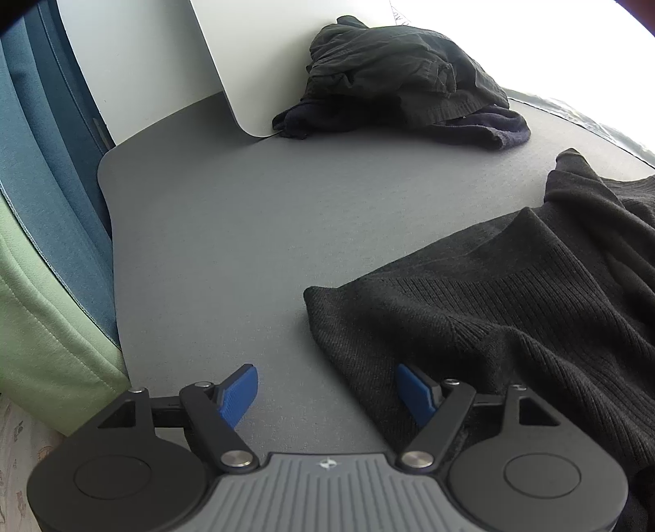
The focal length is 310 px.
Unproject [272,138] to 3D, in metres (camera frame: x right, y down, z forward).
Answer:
(-0.090, -0.265, 0.447)

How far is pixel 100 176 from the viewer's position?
40.0 cm

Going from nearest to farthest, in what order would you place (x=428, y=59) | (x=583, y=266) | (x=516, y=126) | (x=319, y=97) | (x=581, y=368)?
1. (x=581, y=368)
2. (x=583, y=266)
3. (x=428, y=59)
4. (x=516, y=126)
5. (x=319, y=97)

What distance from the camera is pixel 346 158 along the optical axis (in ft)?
1.122

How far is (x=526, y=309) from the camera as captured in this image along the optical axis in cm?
15.3

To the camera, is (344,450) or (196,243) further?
(196,243)

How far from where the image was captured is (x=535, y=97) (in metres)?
0.408

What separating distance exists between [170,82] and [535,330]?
59.2 cm

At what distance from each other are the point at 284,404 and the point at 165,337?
12.4 cm

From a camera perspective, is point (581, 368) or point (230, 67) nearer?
point (581, 368)

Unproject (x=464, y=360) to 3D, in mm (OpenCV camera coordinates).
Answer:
(69, 30, 142)

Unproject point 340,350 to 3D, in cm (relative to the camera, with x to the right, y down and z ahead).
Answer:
(0.8, 2.9, 17.4)

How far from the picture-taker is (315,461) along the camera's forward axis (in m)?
0.061

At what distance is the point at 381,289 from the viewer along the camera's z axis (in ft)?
0.620

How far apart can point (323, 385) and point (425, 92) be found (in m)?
0.353

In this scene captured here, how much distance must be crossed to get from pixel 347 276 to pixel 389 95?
0.257 metres

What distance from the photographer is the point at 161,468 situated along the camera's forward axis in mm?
53

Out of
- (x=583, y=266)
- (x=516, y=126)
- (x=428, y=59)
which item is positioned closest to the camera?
(x=583, y=266)

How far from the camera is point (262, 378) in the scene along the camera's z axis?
7.30 inches

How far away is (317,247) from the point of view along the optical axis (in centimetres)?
24.9

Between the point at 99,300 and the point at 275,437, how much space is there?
23.0cm

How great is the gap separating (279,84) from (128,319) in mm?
413
